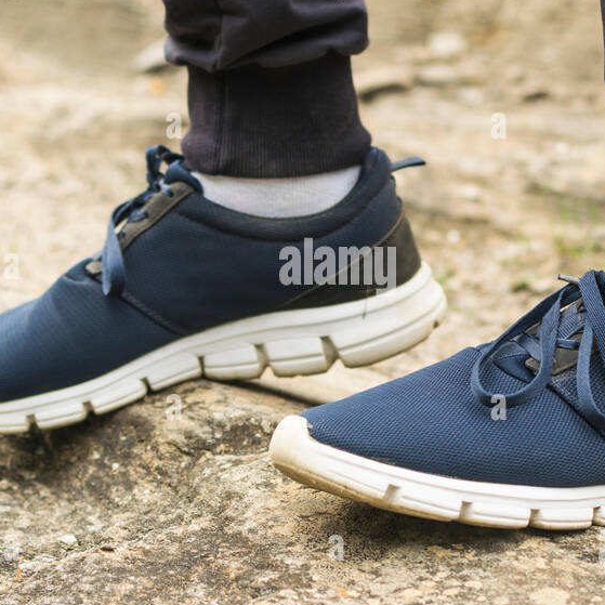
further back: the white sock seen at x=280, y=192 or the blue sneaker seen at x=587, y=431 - The white sock.
